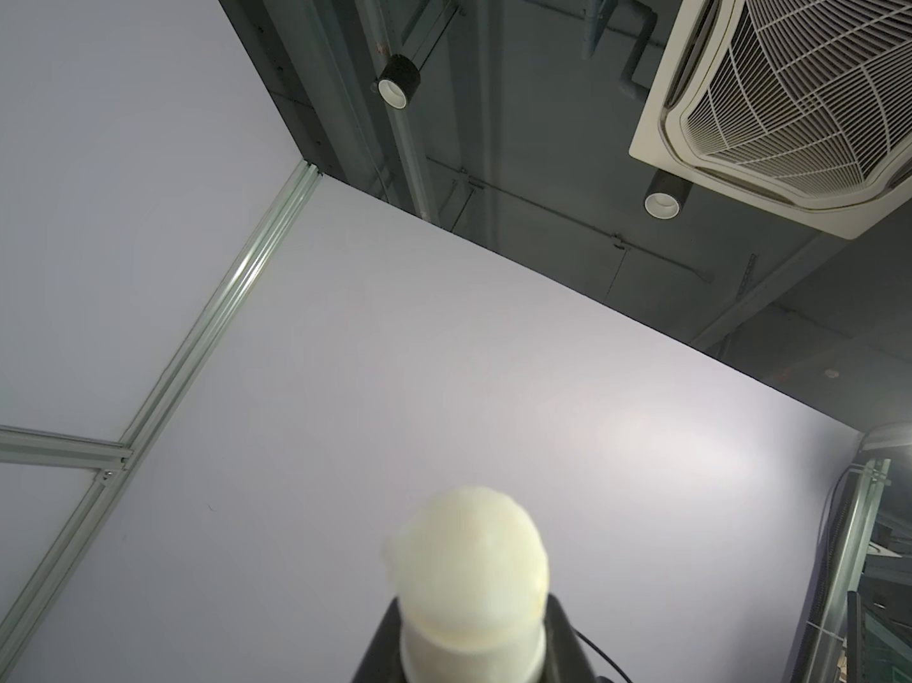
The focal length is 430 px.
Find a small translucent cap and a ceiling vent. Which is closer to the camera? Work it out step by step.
Small translucent cap: at (463, 555), depth ≈ 6.8 cm
Ceiling vent: at (816, 104), depth ≈ 136.4 cm
Comparison: 6.8 < 136.4
Closer: small translucent cap
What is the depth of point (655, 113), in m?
1.691
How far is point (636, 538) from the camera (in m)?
0.635
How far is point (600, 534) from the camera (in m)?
0.638
